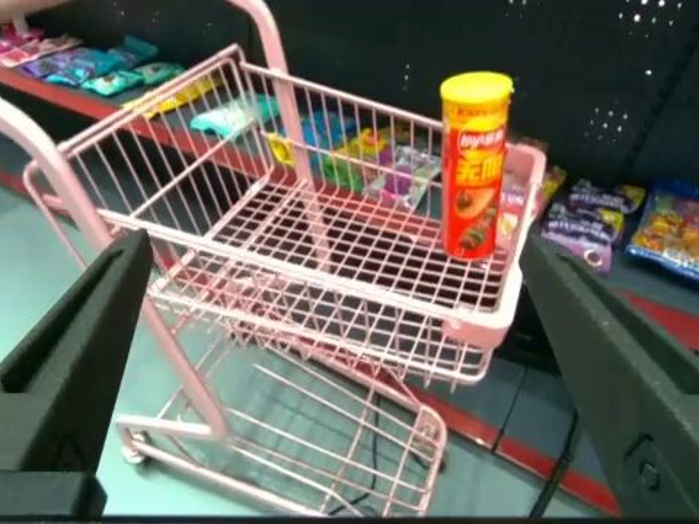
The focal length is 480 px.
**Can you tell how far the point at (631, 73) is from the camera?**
82.4 centimetres

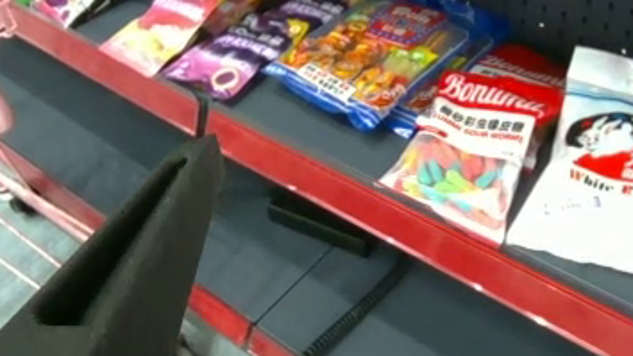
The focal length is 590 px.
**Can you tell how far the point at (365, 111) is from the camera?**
59.1 centimetres

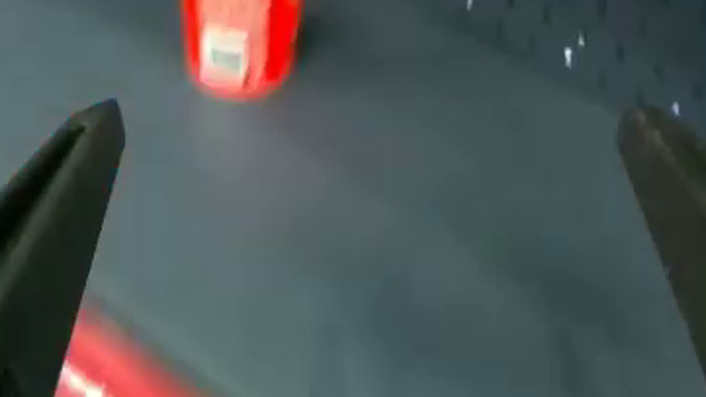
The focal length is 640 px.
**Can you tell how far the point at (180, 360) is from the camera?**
29.2 centimetres

